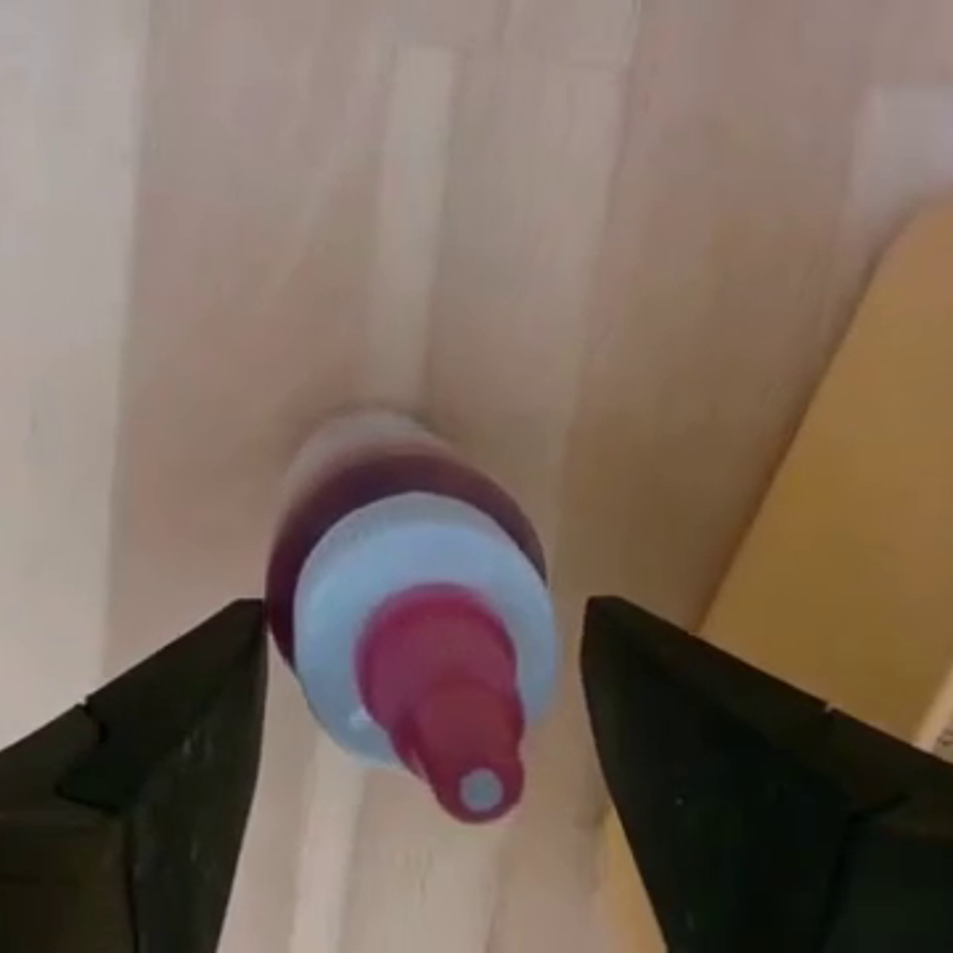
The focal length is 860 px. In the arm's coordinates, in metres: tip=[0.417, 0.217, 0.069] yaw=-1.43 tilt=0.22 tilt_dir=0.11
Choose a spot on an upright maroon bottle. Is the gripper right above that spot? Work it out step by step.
Upright maroon bottle: pixel (411, 626)
Spot straight below the gripper: (436, 636)
Error right in the image ≈ -0.006 m
Error up in the image ≈ 0.011 m
Image right, in the arm's axes = (cos(yaw), sin(yaw)) = (cos(-1.43), sin(-1.43)) = (0.140, -0.990)
Image up, in the arm's axes = (-sin(yaw), cos(yaw)) = (0.990, 0.140)
Move = error right * image right + error up * image up = -0.006 * (0.140, -0.990) + 0.011 * (0.990, 0.140) = (0.010, 0.007) m
Goal = tip + move = (0.417, 0.217) + (0.010, 0.007) = (0.427, 0.224) m
Length of the move = sqrt(0.010^2 + 0.007^2) = 0.012 m
Lined up (within 0.02 m)? 0.012 < 0.02, so yes
